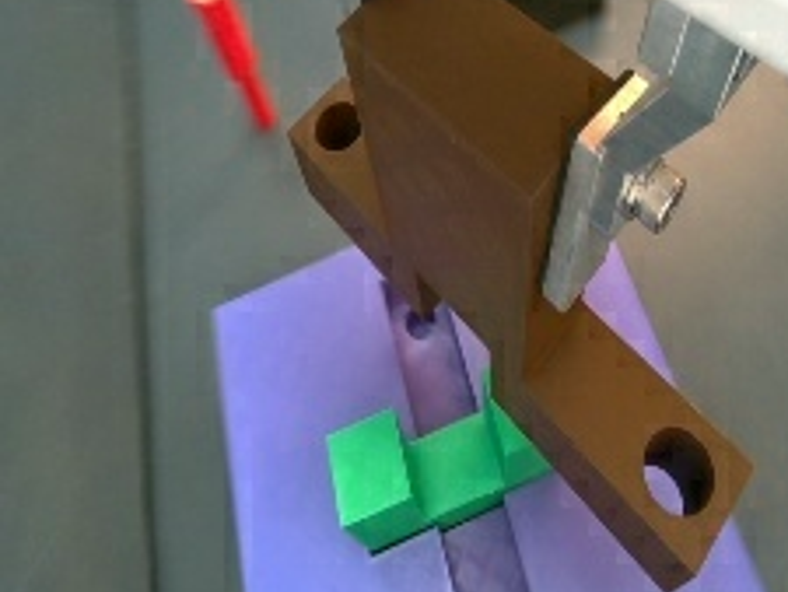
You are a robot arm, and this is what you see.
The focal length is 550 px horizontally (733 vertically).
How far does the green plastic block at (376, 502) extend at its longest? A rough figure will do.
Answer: I'd guess 6 centimeters.
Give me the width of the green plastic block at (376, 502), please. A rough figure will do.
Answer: roughly 3 centimeters
